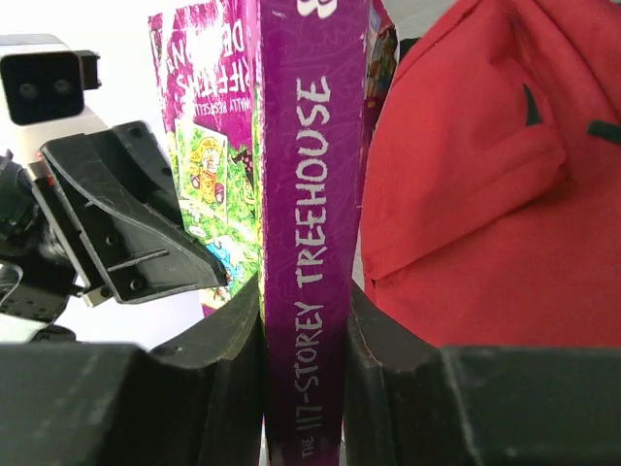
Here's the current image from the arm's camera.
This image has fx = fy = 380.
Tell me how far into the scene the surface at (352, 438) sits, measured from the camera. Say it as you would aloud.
eight centimetres

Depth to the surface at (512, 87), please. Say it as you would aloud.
thirty centimetres

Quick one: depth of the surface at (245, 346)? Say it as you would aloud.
eight centimetres

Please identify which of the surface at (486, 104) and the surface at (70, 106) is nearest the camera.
the surface at (70, 106)

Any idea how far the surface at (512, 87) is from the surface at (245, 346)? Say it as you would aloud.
thirty-one centimetres

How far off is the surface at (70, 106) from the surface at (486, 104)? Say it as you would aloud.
thirty-one centimetres

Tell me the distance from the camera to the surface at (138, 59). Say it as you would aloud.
seventy-two centimetres

